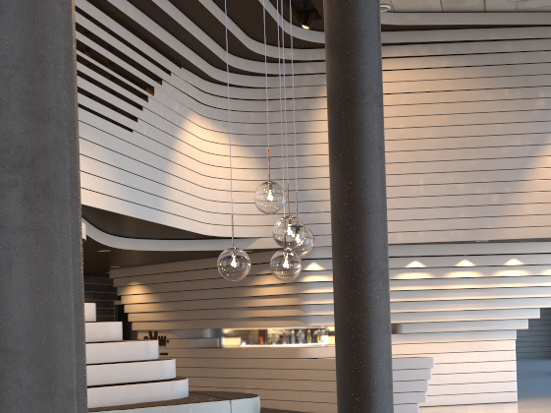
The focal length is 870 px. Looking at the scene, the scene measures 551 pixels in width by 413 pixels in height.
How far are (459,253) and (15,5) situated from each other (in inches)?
520

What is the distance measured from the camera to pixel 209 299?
1563 cm

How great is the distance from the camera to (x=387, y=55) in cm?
1387

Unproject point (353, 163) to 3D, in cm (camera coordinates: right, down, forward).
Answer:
(50, -27, 574)

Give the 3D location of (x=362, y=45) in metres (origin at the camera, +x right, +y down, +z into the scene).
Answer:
(0.56, -1.03, 5.84)

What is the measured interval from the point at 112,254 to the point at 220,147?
2.42 meters

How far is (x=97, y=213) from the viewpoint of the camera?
33.3 ft

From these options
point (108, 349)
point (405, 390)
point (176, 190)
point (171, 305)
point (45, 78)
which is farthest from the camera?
point (171, 305)

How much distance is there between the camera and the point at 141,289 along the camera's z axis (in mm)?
16907

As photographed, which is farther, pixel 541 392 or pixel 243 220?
pixel 541 392

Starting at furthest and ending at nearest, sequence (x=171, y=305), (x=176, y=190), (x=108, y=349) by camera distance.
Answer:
(x=171, y=305), (x=176, y=190), (x=108, y=349)

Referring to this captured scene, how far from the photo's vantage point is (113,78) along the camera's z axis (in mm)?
10453

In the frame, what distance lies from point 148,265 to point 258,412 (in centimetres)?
933

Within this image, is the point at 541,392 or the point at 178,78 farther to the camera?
the point at 541,392

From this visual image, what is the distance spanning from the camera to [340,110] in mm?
5815

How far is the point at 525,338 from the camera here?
96.6 feet

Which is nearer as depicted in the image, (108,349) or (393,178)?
(108,349)

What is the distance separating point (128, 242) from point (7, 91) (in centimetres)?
1166

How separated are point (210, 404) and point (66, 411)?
5.92 m

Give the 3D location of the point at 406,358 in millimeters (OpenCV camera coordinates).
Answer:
(2054, 2384, 13505)

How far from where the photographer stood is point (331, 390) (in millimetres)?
13856

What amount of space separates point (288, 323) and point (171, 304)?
2902mm

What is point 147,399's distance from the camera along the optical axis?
7281mm
